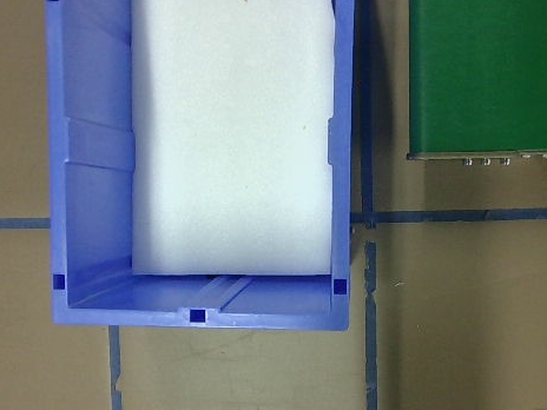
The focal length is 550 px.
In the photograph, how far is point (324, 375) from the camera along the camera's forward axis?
1.632 feet

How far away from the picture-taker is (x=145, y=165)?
47.9 centimetres

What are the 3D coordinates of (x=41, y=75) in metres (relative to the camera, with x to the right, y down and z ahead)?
(-0.212, -0.118, 0.528)

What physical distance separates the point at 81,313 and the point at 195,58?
0.749ft

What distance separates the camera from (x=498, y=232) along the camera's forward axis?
472 millimetres

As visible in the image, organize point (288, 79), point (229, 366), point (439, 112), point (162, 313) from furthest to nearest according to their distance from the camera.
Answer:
point (229, 366) > point (288, 79) > point (439, 112) > point (162, 313)

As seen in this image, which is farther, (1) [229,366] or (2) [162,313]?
(1) [229,366]

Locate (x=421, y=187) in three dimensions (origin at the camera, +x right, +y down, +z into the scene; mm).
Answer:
(132, -15, 480)

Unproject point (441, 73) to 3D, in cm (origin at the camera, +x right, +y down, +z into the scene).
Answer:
(12.7, -10.0, 40.9)

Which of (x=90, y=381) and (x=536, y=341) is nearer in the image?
(x=536, y=341)

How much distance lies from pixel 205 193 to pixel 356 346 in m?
0.20

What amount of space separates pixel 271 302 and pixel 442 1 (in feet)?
0.85

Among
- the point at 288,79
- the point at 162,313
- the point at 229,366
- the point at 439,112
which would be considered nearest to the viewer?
the point at 162,313

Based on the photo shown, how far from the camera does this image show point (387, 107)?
48.3 cm

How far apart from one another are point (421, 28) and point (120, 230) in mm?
287

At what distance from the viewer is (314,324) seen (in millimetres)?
357

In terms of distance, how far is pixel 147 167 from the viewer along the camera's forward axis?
1.571 feet

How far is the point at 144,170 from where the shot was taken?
18.86 inches

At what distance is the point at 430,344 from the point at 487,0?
0.29 meters

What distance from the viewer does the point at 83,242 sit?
403 millimetres

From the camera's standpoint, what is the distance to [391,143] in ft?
1.58

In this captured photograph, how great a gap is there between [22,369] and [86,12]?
340mm

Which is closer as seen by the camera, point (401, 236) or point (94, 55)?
point (94, 55)
